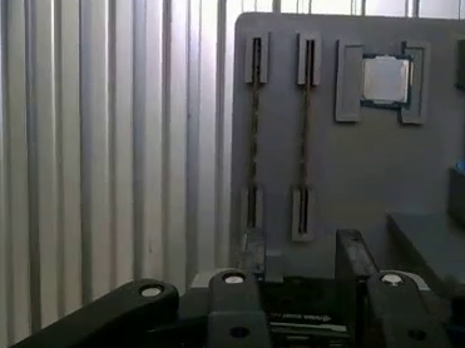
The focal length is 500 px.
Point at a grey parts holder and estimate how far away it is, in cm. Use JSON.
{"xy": [366, 164], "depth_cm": 36.0}
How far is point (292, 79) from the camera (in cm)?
35.3
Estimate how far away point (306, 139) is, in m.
0.35
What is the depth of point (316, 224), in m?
0.36
